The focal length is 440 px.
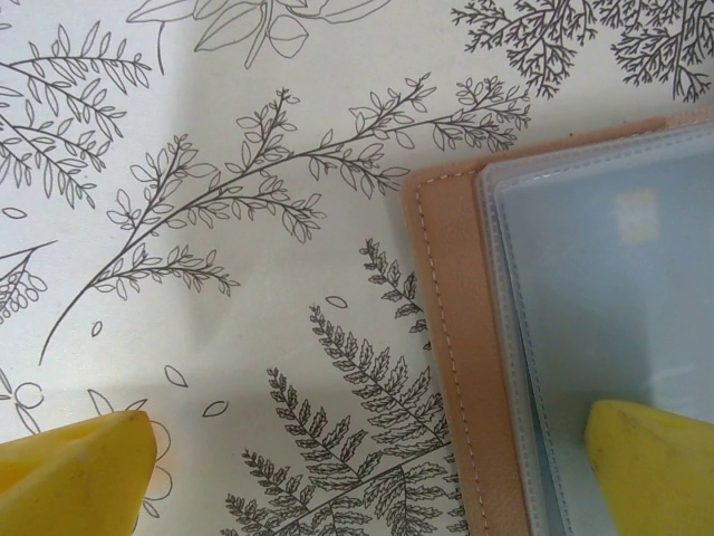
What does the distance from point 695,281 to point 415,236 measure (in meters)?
0.060

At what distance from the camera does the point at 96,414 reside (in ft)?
0.344

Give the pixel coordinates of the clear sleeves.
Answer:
(604, 290)

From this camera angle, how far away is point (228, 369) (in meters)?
0.104

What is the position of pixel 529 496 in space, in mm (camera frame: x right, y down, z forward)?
(39, 52, 99)

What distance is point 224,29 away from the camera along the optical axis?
0.330 feet

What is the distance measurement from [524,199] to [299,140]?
2.04 inches

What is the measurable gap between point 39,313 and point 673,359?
0.479 ft

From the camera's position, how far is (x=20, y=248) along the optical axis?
0.104m

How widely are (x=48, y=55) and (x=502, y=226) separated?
11.2 centimetres

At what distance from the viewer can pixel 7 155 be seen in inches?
4.04

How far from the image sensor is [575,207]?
89mm

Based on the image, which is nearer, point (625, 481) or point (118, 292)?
point (625, 481)

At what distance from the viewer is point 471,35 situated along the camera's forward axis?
99 millimetres

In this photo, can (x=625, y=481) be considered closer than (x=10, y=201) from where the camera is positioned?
Yes

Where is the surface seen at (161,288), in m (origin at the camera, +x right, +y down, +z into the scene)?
(-0.048, 0.005, 0.103)

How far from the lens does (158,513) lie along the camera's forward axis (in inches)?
4.15
